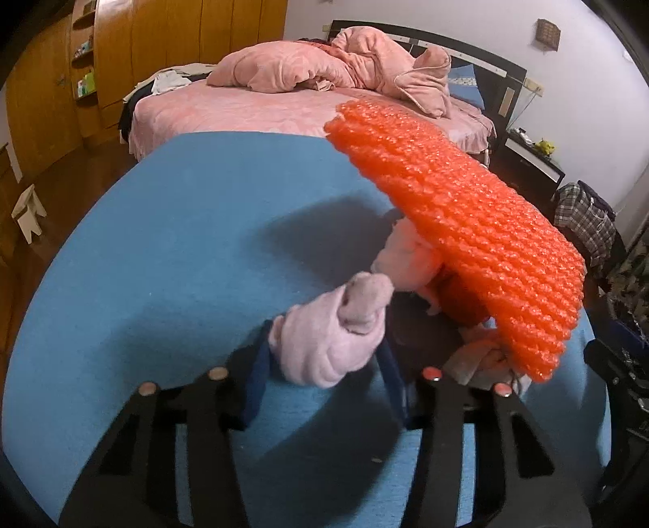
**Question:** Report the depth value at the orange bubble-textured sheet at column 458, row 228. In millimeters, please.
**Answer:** Roughly 81 mm.

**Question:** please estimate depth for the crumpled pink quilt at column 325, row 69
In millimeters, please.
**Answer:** Roughly 702 mm.

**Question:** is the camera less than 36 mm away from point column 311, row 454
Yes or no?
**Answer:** No.

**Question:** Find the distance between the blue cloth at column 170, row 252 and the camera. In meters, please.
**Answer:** Roughly 0.155 m.

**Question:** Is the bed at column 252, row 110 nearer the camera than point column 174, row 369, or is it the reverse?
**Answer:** Point column 174, row 369.

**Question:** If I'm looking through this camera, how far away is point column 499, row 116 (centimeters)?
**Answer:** Roughly 130.7 cm.

